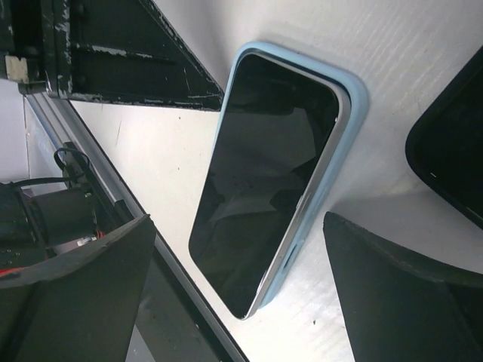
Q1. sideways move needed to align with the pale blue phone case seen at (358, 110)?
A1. Looks like 5.4 cm to the right.

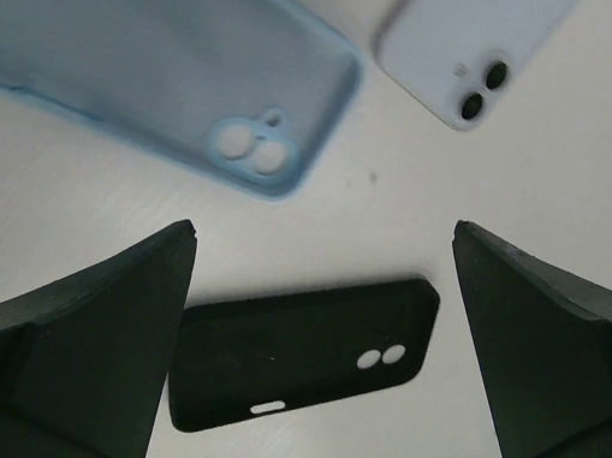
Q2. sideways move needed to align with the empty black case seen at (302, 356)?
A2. Looks like 1.3 cm to the left.

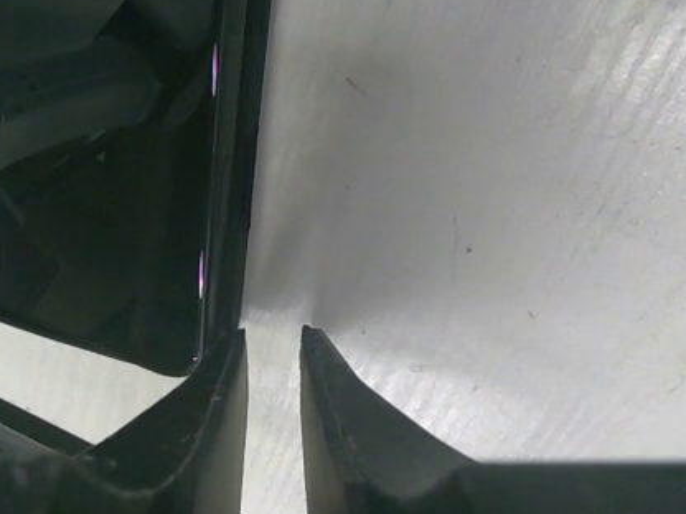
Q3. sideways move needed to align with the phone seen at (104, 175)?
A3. Looks like 3.7 cm to the left.

